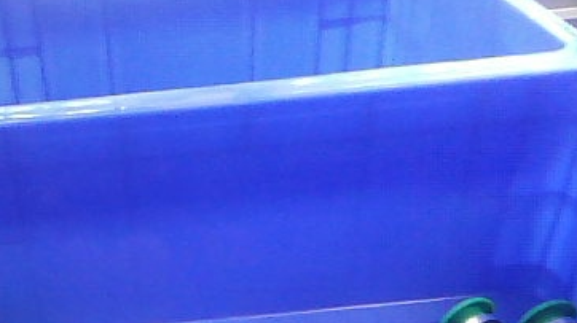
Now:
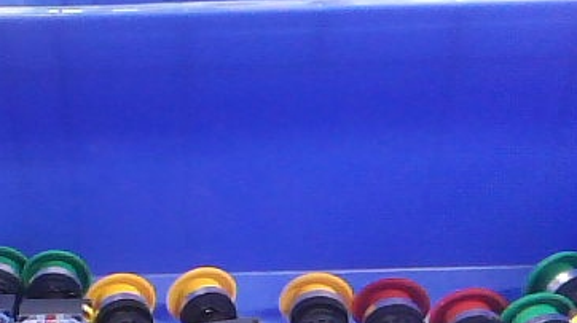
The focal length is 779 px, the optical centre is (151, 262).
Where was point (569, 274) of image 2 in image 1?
[478, 319]
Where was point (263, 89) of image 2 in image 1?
[199, 171]
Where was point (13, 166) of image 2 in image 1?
out of view
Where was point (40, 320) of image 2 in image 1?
out of view
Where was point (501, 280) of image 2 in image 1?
[422, 316]
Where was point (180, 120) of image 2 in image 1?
[126, 201]
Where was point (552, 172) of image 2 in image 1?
[461, 221]
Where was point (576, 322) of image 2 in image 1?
out of view
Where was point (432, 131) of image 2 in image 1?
[353, 195]
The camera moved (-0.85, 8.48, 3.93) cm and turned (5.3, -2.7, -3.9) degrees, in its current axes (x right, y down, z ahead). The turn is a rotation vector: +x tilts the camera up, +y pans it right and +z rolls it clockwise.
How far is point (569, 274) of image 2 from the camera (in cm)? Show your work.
Same point in image 1: (478, 319)
Lens distortion: small
Corrected for the turn = (478, 319) rotated by (-5.3, 2.7, 3.9) degrees = (519, 418)
Parallax in y = 418 - 274 = 144 px
Pixels from centre = 418 - 262 = 156 px
Depth = (focal length * move down - pixels from centre * move ahead) / parallax = (779 * 8.48 - 156 * 3.93) / 144 = (6605.92 - 613.08) / 144 = 5992.84 / 144 = 41.6 cm
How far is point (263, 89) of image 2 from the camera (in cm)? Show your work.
Same point in image 1: (199, 171)
Lens distortion: small
Corrected for the turn = (199, 171) rotated by (-5.3, 2.7, 3.9) degrees = (239, 248)
Parallax in y = 248 - 89 = 159 px
Pixels from centre = 248 - 262 = -14 px
Depth = (focal length * move down - pixels from centre * move ahead) / parallax = (779 * 8.48 - (-14) * 3.93) / 159 = (6605.92 - (-55.02)) / 159 = 6660.94 / 159 = 41.9 cm
